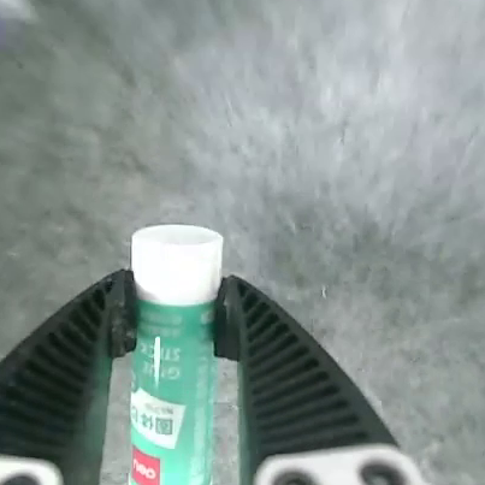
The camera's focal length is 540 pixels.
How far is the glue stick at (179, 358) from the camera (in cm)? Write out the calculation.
Actual span ≈ 1.8 cm
Opposite edges: (134, 358), (213, 359)
Span in the image = √((213 - 134)² + (359 - 358)²) = 79 px
Distance = focal length · actual span / span in the image = 540 · 1.8 / 79 = 12.3 cm
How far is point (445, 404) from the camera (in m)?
0.193
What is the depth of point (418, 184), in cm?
18.8
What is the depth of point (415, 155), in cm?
18.7
